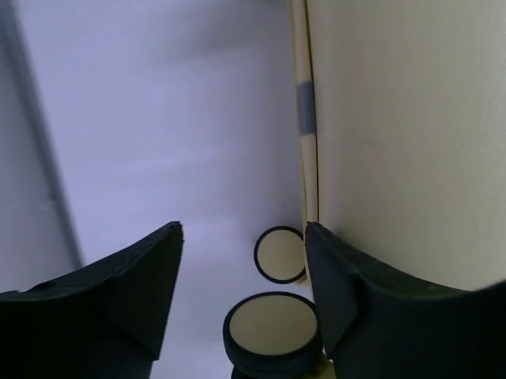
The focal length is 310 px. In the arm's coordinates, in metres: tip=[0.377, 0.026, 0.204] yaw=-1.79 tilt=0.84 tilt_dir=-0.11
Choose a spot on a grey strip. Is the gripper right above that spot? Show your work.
Grey strip: at (43, 155)
Where the gripper would land: (271, 198)
Gap right in the picture ≈ -0.298 m
Gap up in the picture ≈ 0.054 m
Picture right, in the arm's axes = (cos(yaw), sin(yaw)) = (cos(-1.79), sin(-1.79)) = (-0.217, -0.976)
Picture up, in the arm's axes = (-sin(yaw), cos(yaw)) = (0.976, -0.217)
Move = gap right · picture right + gap up · picture up = -0.298 · (-0.217, -0.976) + 0.054 · (0.976, -0.217) = (0.117, 0.279) m
New position = tip + move = (0.377, 0.026) + (0.117, 0.279) = (0.494, 0.305) m
Length of the move = √(0.117² + 0.279²) = 0.303 m
Lined up (within 0.02 m)? 0.303 ≥ 0.02, so no
